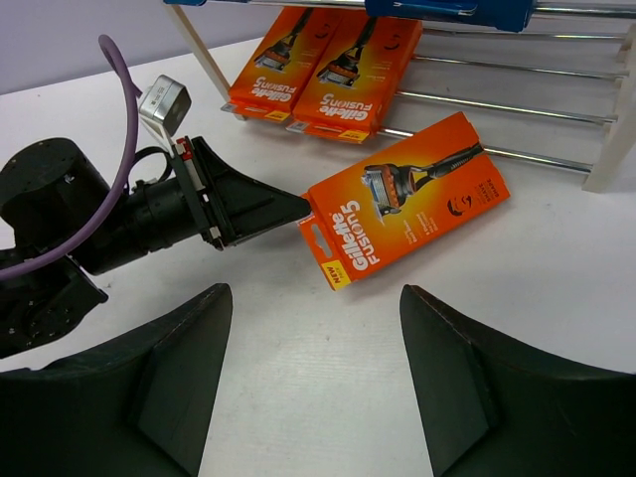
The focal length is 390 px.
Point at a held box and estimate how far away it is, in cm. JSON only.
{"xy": [407, 200], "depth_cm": 37.7}
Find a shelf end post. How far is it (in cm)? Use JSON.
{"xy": [617, 149], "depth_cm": 32.8}
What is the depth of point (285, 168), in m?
0.50
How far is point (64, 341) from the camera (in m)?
0.49
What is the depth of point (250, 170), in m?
0.52
